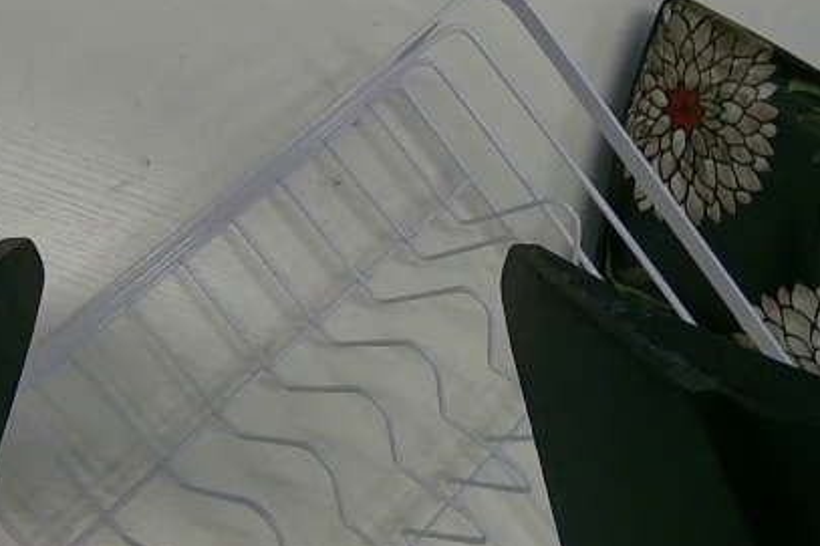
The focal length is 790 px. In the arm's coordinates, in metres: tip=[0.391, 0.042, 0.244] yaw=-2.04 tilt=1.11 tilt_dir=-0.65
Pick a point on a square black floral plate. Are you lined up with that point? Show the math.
Square black floral plate: pixel (748, 133)
Going straight down, the gripper lands at: (122, 296)
Offset right in the image ~ 0.365 m
Offset up in the image ~ 0.103 m
Image right, in the arm's axes = (cos(yaw), sin(yaw)) = (cos(-2.04), sin(-2.04)) = (-0.452, -0.892)
Image up, in the arm's axes = (-sin(yaw), cos(yaw)) = (0.892, -0.452)
Move = offset right * image right + offset up * image up = 0.365 * (-0.452, -0.892) + 0.103 * (0.892, -0.452) = (-0.073, -0.372) m
New position = tip + move = (0.391, 0.042) + (-0.073, -0.372) = (0.318, -0.330) m
Length of the move = sqrt((-0.073)**2 + (-0.372)**2) = 0.379 m
Lined up (within 0.02 m)? 0.379 >= 0.02, so no
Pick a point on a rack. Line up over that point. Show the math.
Rack: pixel (270, 438)
Going straight down, the gripper lands at: (122, 296)
Offset right in the image ~ 0.063 m
Offset up in the image ~ -0.060 m
Image right, in the arm's axes = (cos(yaw), sin(yaw)) = (cos(-2.04), sin(-2.04)) = (-0.452, -0.892)
Image up, in the arm's axes = (-sin(yaw), cos(yaw)) = (0.892, -0.452)
Move = offset right * image right + offset up * image up = 0.063 * (-0.452, -0.892) + (-0.060) * (0.892, -0.452) = (-0.082, -0.029) m
New position = tip + move = (0.391, 0.042) + (-0.082, -0.029) = (0.309, 0.013) m
Length of the move = sqrt((-0.082)**2 + (-0.029)**2) = 0.087 m
Lined up before the move (within 0.02 m)? 0.087 >= 0.02, so no
